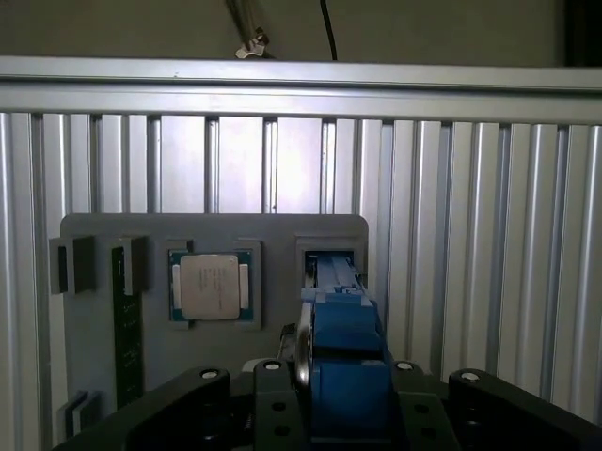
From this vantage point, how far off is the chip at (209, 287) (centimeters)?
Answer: 23.5 centimeters
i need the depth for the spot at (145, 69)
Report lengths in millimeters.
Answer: 248 millimeters
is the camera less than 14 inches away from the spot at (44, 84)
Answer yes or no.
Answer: Yes
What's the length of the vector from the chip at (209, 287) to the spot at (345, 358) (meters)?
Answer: 0.140 meters
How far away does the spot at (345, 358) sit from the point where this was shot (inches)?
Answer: 4.5 inches
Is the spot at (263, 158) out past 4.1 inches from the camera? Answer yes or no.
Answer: Yes
